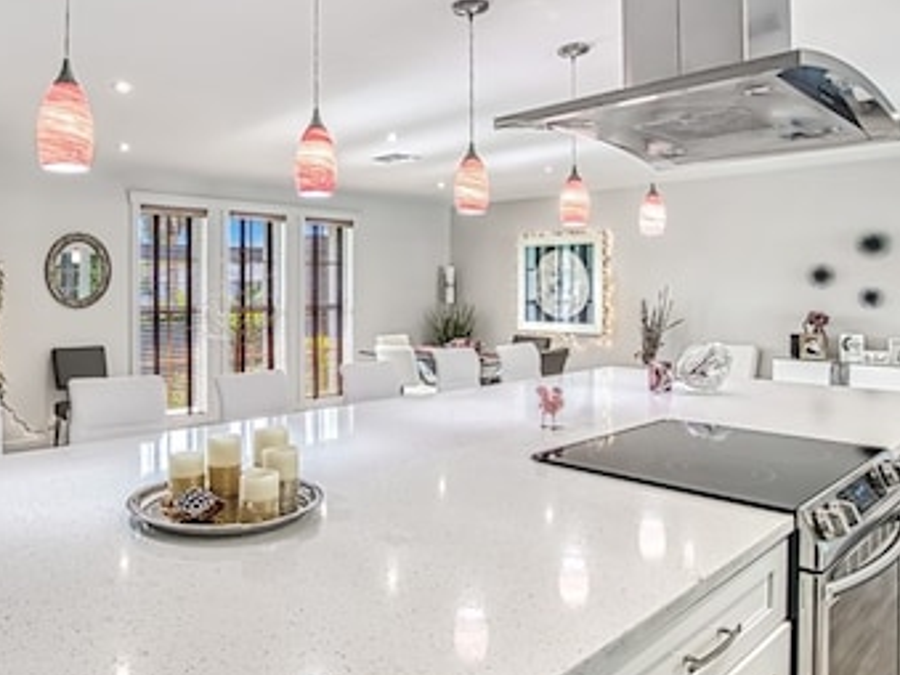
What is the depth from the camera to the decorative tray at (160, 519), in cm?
145.1
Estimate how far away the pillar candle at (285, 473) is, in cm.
153.6
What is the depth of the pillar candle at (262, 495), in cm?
144.3
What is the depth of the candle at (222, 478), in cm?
149.6
